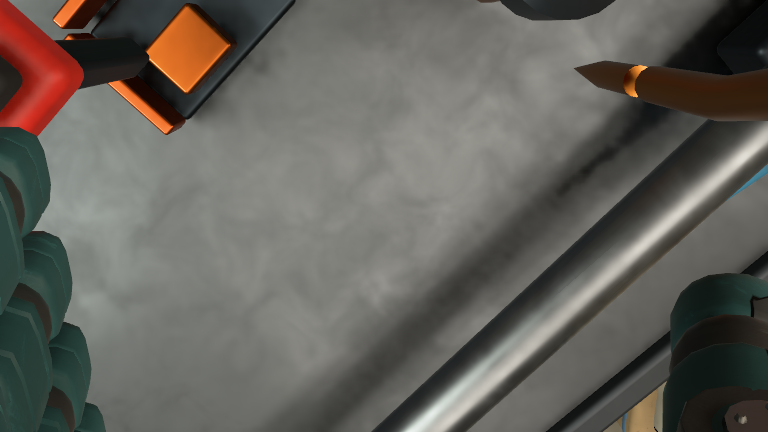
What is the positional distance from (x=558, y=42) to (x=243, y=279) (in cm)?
37.9

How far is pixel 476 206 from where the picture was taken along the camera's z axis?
60.4 centimetres

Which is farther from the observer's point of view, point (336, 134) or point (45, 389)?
point (336, 134)

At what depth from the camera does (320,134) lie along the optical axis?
57.9 centimetres

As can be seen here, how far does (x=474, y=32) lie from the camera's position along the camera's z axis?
1.821 ft

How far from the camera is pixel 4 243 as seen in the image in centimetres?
11.4

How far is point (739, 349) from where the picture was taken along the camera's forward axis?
0.430 feet

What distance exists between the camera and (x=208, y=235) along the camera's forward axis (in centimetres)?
60.5

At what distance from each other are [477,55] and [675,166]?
0.643ft

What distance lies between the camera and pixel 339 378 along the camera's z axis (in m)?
0.656

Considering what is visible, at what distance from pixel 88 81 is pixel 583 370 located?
555mm

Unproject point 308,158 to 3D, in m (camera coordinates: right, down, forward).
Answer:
(-0.072, -0.055, 0.585)

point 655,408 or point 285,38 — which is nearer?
point 285,38

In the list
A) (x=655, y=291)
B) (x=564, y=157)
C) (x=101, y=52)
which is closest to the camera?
(x=101, y=52)

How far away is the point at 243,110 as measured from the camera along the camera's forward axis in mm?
570

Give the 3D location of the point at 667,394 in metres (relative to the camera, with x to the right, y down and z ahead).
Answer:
(0.063, 0.040, 0.137)

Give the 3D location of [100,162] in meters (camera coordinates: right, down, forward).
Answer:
(-0.268, -0.051, 0.581)

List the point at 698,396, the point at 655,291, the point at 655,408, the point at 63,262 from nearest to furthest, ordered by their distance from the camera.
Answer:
1. the point at 698,396
2. the point at 63,262
3. the point at 655,291
4. the point at 655,408

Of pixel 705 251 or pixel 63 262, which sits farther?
pixel 705 251

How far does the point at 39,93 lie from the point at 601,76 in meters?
0.347

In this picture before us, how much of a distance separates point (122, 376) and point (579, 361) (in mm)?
486

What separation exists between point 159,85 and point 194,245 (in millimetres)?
158

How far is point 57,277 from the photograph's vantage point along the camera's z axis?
0.154m
